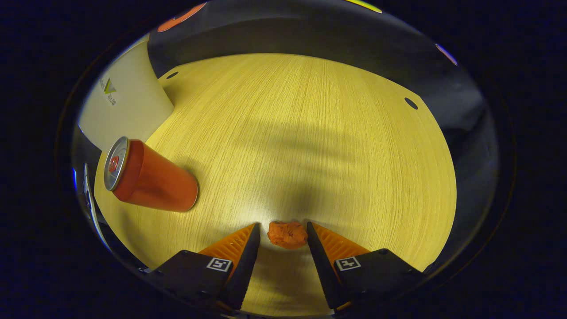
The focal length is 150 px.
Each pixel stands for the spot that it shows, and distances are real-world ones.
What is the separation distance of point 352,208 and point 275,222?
0.093 m

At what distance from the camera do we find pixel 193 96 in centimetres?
22.9

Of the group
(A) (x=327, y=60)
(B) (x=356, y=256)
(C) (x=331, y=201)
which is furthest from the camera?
(A) (x=327, y=60)

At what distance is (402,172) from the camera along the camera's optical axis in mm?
170

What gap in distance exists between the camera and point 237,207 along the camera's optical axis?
14.8 cm

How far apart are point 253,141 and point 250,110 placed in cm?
6.6

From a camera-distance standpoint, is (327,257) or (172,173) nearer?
(327,257)

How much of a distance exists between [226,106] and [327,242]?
258 millimetres

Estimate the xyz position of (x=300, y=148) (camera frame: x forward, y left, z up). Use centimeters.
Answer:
(18.0, -2.1, 2.2)

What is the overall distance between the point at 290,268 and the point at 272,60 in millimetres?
495

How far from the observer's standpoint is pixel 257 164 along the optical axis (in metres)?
0.170

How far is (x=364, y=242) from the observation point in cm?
13.1

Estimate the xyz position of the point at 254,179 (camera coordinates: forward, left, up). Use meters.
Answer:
(0.162, 0.034, -0.021)

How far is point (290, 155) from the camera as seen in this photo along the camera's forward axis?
0.577 feet

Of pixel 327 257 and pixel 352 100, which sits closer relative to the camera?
pixel 327 257

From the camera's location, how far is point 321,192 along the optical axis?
15.7 cm

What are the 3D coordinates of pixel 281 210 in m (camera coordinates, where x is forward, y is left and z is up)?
(0.148, 0.003, -0.059)

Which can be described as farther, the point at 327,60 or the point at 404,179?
the point at 327,60

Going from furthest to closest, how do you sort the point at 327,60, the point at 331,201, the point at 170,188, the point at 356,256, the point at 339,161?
the point at 327,60 > the point at 339,161 > the point at 331,201 > the point at 170,188 > the point at 356,256

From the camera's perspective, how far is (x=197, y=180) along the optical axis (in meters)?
0.158

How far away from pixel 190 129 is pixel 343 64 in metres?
0.472

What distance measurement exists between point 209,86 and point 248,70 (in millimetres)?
106

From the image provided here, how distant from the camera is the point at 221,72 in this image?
0.881 ft
